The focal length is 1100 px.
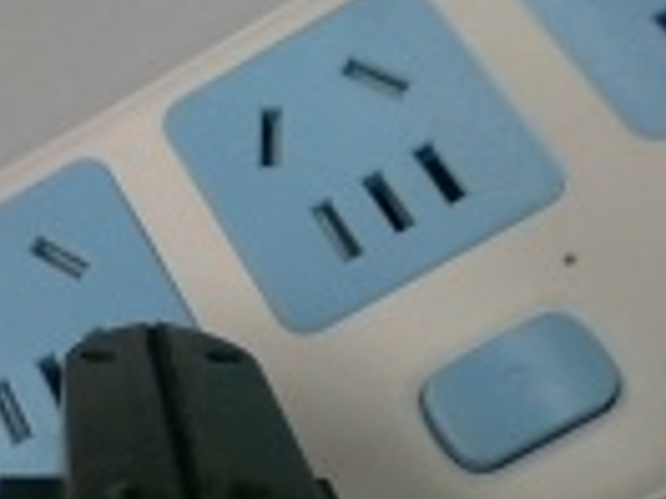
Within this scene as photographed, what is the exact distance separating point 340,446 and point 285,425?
0.033 metres

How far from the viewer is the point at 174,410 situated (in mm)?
87

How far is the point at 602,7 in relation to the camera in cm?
13.5

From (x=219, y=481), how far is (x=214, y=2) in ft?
0.367

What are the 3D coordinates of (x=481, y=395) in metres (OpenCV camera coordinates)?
(0.014, 0.015, 0.118)

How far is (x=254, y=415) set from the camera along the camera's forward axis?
3.40 inches

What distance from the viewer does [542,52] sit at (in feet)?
0.436

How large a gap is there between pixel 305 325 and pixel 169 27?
0.070m

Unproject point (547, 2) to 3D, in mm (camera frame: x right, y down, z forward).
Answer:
(23, -27, 136)

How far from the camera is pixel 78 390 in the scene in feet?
0.288

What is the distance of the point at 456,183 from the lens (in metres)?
0.128

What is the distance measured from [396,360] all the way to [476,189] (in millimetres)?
21

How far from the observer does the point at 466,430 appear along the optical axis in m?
0.116

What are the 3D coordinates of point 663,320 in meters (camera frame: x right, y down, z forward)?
(0.032, 0.007, 0.121)

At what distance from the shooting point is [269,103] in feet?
0.436

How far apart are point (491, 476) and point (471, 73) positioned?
45mm

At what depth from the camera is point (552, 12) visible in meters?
0.135
